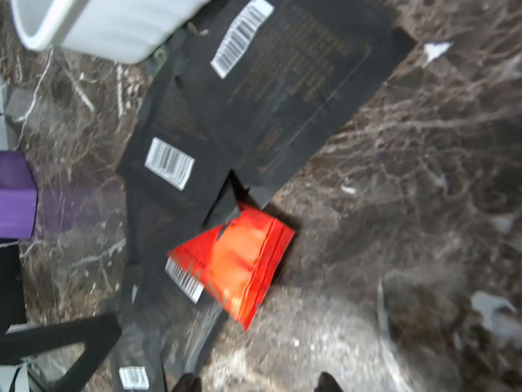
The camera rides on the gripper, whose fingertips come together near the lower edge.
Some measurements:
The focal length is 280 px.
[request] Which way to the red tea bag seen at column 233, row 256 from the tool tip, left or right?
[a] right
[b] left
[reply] [b]
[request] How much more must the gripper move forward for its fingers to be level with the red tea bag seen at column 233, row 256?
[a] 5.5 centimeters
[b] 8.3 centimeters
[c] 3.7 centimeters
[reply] [a]
